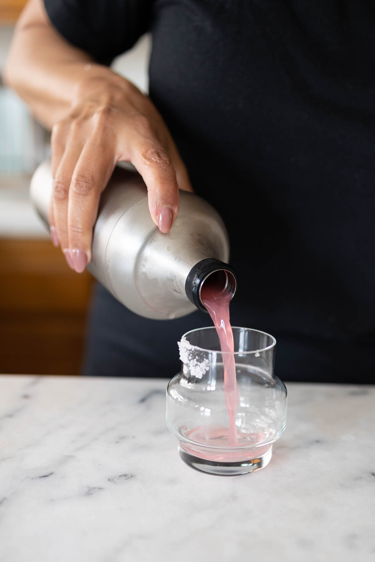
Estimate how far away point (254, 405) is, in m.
0.574
